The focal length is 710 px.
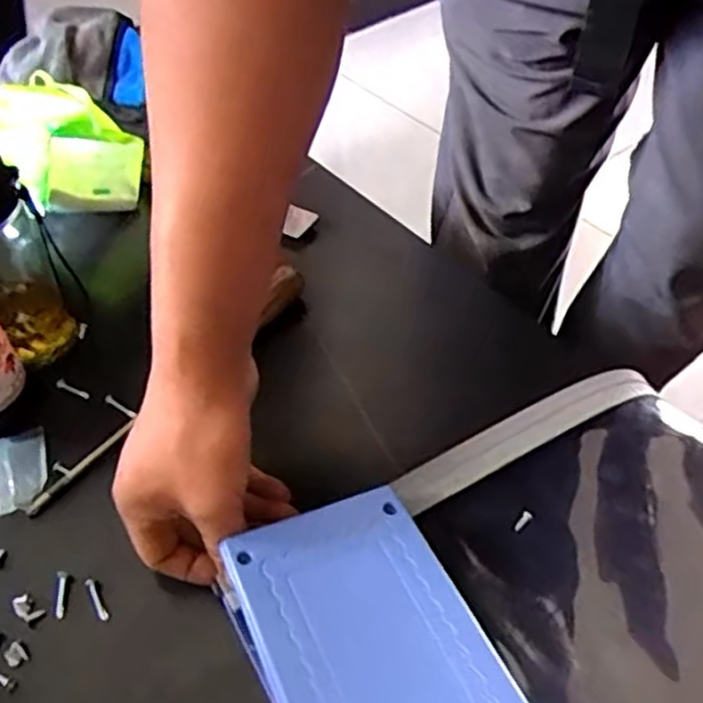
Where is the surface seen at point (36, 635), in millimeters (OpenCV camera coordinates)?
(-174, 157, 377)

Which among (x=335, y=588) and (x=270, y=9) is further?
(x=335, y=588)

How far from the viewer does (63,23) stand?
0.74 m

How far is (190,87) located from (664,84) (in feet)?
1.26

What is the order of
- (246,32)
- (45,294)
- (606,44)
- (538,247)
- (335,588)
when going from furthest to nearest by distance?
(538,247)
(45,294)
(606,44)
(335,588)
(246,32)

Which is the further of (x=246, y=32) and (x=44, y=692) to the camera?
(x=44, y=692)

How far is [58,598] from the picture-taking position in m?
0.39

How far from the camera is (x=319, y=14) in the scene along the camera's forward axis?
0.33m

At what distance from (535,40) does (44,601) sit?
1.651 feet

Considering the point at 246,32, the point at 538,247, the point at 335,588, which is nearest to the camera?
the point at 246,32

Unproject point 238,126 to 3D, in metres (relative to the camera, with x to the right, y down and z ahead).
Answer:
(-0.051, -0.101, 0.321)

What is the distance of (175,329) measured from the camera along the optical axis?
0.33 metres

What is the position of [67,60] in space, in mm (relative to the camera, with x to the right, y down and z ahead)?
(-289, -296, 717)

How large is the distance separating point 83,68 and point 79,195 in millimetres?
237

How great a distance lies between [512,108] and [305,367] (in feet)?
0.89

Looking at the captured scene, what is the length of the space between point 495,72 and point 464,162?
0.312 feet

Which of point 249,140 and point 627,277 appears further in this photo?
point 627,277

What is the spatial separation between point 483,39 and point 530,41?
0.120 ft

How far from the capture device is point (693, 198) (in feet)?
1.76

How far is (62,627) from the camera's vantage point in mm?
381

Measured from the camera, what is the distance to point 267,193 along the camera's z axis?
0.34 meters

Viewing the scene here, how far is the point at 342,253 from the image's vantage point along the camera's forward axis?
0.64 m

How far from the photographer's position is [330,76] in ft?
1.12
